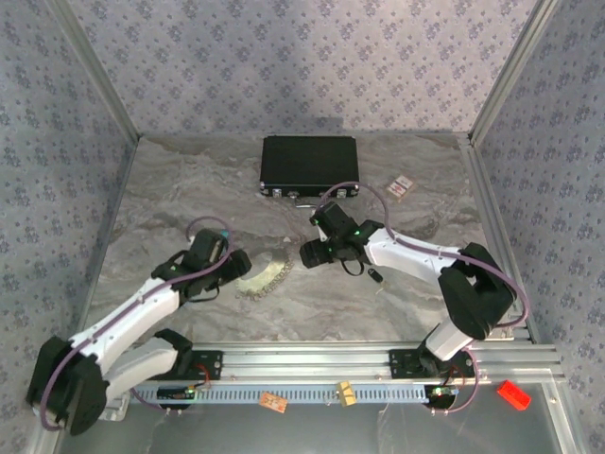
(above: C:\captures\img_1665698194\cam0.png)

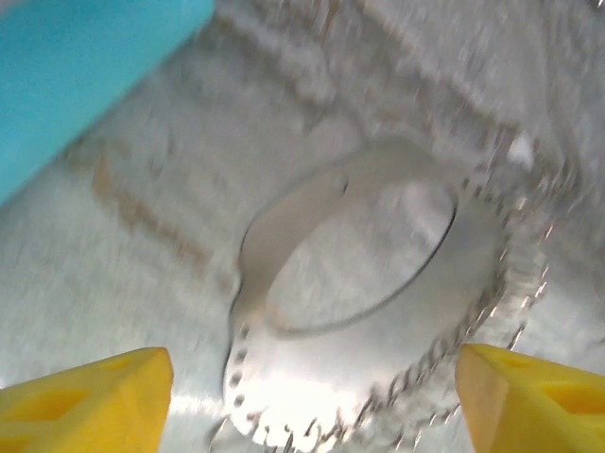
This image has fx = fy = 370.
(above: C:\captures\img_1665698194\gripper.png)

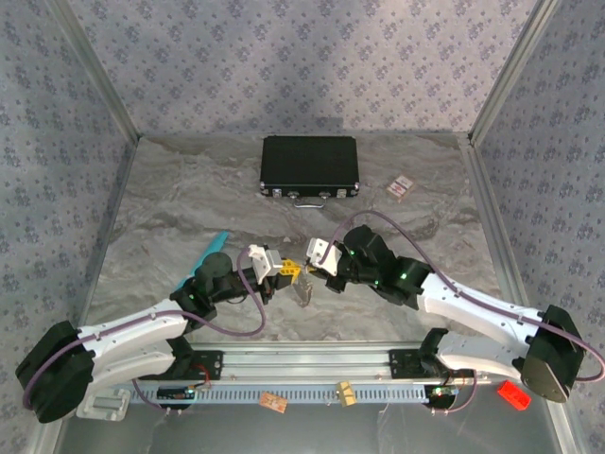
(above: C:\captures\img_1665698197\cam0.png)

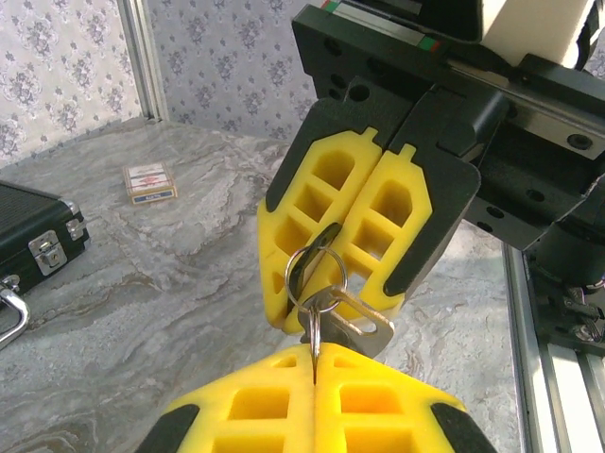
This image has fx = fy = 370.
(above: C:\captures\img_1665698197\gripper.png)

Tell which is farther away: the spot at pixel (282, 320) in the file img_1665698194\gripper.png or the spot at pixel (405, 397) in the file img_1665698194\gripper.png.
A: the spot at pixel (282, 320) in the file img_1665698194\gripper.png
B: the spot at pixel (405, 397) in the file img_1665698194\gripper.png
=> B
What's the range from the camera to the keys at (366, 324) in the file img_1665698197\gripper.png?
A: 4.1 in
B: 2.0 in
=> A
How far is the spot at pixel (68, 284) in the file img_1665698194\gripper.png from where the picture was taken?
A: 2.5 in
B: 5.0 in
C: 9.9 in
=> B
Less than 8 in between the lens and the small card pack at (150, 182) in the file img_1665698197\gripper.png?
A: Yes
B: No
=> B
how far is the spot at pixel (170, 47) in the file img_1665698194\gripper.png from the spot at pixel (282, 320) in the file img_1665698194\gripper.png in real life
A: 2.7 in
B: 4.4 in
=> B
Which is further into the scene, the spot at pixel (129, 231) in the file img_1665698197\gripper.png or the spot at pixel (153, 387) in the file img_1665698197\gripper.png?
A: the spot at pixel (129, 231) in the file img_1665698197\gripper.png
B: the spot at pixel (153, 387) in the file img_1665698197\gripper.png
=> A
